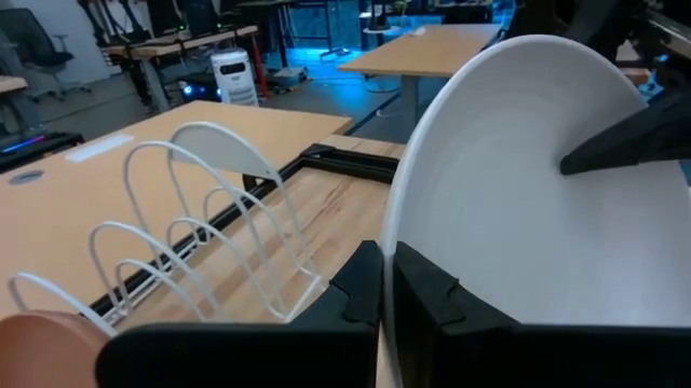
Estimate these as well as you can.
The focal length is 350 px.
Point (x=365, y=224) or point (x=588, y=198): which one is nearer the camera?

The closer one is point (x=588, y=198).

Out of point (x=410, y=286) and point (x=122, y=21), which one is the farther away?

That's point (x=122, y=21).

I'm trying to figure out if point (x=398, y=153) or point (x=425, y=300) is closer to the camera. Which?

Point (x=425, y=300), by the look of it.

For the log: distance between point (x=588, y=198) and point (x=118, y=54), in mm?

roughly 3875 mm

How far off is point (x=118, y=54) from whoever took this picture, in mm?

About 3102 mm from the camera.

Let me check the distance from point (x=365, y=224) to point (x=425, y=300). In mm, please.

Roughly 539 mm.

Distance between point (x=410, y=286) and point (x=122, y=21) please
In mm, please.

It comes to 4209 mm.

